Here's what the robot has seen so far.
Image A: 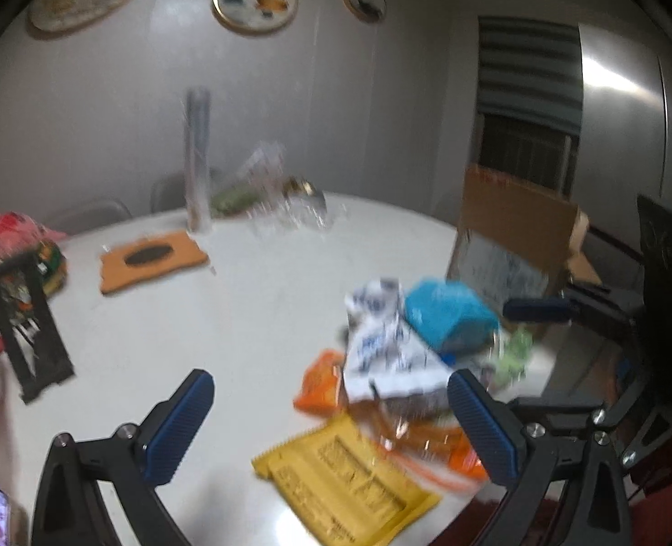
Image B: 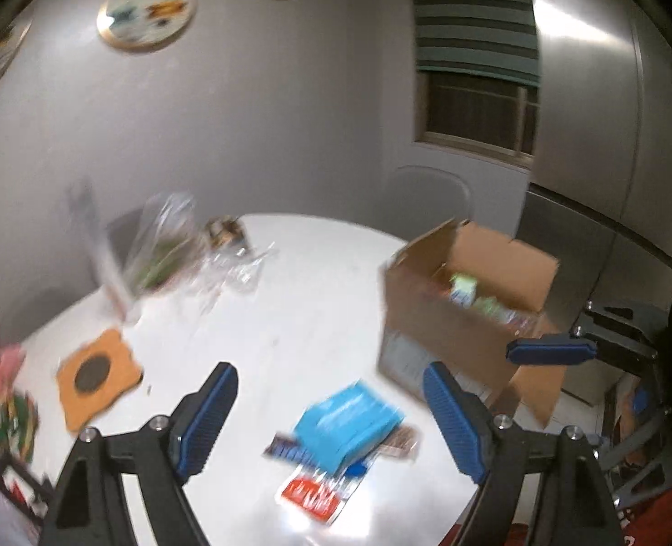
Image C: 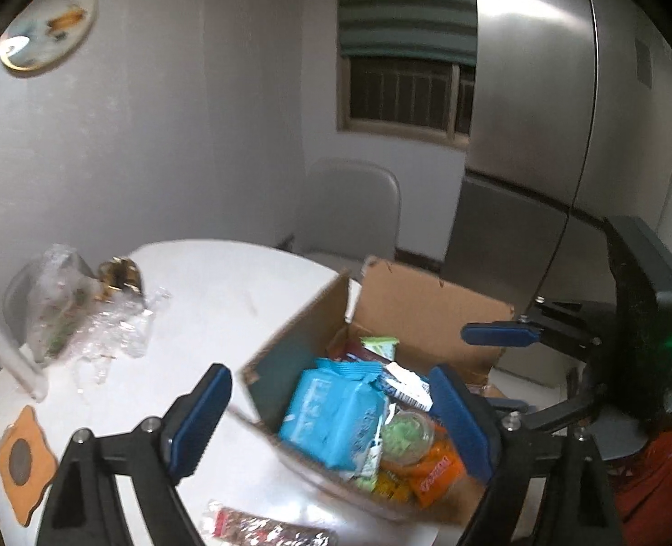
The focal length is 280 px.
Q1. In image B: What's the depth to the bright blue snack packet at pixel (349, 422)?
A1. 9.6 inches

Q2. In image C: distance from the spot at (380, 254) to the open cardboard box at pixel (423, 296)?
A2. 33.1 inches

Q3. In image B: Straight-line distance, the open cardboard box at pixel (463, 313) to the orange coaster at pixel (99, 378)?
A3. 20.9 inches

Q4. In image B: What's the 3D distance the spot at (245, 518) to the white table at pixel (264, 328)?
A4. 11.6 inches

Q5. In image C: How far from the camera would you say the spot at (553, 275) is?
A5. 32.5 inches

